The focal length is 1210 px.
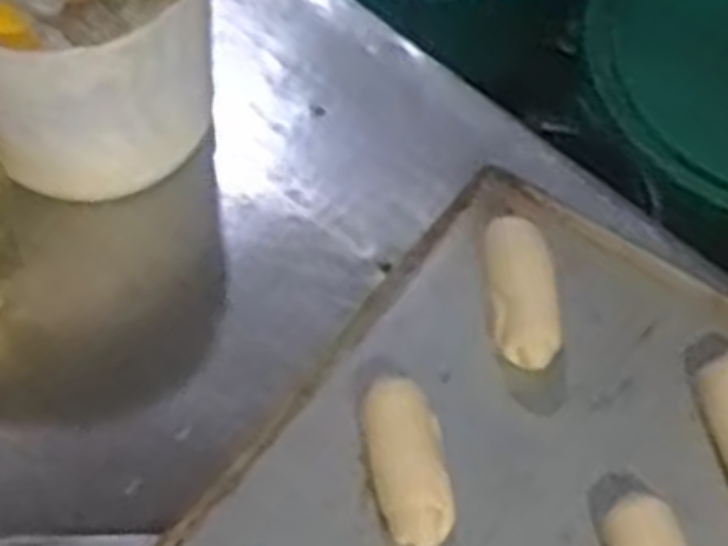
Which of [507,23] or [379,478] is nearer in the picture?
[379,478]

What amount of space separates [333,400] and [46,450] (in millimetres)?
177

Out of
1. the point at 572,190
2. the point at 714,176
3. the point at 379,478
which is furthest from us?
the point at 714,176

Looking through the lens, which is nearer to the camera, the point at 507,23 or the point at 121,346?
the point at 121,346

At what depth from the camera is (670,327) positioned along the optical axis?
2.557ft

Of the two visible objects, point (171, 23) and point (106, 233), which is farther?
point (106, 233)

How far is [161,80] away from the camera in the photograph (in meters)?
0.73

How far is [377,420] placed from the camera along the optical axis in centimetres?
70.9

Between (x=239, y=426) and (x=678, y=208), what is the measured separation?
2.441 feet

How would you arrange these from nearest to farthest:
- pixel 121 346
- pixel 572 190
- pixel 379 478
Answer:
1. pixel 379 478
2. pixel 121 346
3. pixel 572 190

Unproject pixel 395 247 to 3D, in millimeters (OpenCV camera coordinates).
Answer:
(18, -16, 801)

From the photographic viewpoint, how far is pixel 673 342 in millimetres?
774

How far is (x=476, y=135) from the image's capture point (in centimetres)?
84.8

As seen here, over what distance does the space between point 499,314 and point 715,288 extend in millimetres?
142

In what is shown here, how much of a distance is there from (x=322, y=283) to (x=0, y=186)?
0.697 ft

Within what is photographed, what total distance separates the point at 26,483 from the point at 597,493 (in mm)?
332

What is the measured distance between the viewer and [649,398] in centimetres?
75.5

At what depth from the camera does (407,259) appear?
2.608 ft

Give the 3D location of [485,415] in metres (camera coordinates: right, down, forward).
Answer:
(0.070, 0.085, 0.741)

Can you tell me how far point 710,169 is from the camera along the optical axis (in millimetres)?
1338

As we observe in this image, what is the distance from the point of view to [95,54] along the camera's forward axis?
687mm

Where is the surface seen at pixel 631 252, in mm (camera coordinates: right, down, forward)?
(161, -11, 804)

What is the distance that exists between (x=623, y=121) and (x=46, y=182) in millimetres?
757
